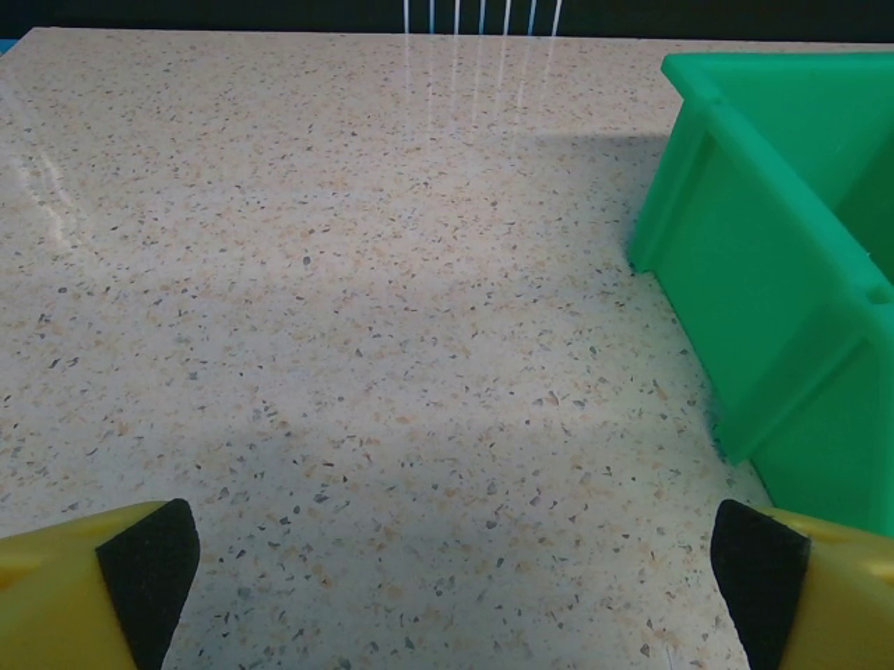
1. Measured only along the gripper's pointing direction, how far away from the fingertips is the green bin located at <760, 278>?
Approximately 4 inches.
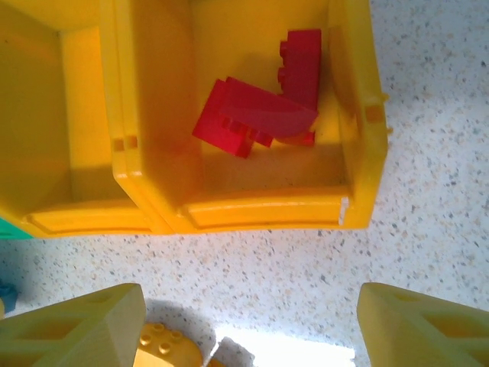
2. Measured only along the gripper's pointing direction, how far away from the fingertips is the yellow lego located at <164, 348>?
Approximately 3 inches.
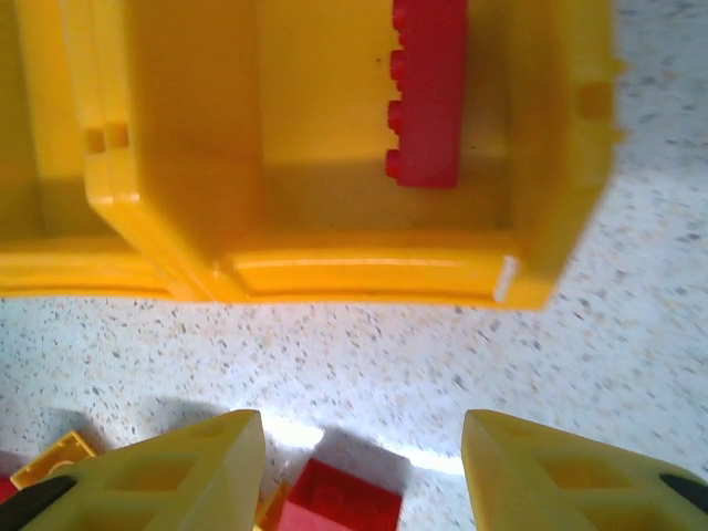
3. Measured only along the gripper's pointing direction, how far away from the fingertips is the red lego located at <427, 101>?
Approximately 3 inches.
